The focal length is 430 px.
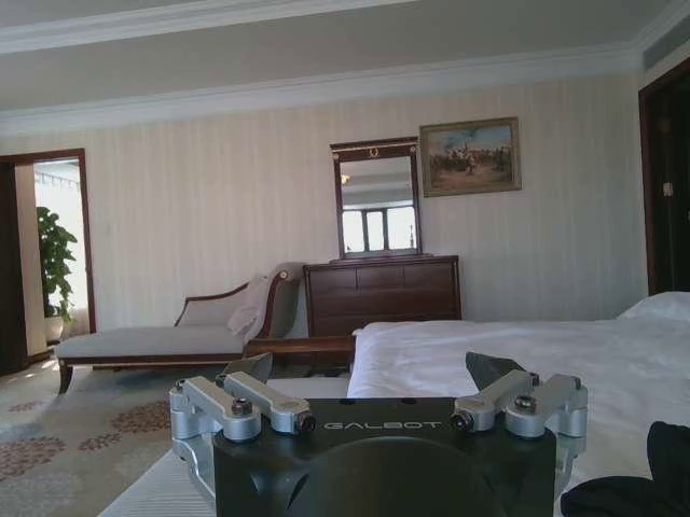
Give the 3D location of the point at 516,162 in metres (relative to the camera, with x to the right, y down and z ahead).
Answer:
(1.421, -0.857, 3.501)

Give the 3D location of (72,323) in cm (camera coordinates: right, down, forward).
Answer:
(-310.1, 66.3, 480.4)

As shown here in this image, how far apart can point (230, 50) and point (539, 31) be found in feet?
7.485

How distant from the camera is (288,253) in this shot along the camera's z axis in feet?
12.282

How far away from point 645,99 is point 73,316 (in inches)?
231.51

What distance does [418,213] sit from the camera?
357.1 centimetres

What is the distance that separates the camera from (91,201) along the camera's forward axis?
391.1 cm

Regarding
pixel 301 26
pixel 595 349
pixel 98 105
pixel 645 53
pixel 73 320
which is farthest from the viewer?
pixel 73 320

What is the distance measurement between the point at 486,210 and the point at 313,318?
1696 millimetres

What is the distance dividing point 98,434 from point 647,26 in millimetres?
4587

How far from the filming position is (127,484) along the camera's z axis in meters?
1.815

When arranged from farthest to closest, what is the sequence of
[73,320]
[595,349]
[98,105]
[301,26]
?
[73,320]
[98,105]
[301,26]
[595,349]

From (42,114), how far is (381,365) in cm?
438.2

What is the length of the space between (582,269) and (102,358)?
385.0 cm

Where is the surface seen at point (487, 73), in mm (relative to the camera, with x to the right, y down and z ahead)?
(1188, -1601, 3516)

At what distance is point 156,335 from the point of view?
10.679ft

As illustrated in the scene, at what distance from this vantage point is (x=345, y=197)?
363.2cm

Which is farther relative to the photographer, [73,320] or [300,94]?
[73,320]

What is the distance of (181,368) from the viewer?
360.5cm

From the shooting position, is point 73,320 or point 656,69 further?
point 73,320

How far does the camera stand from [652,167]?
325.4 cm

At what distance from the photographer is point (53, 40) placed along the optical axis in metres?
2.868

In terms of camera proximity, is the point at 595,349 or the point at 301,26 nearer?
the point at 595,349
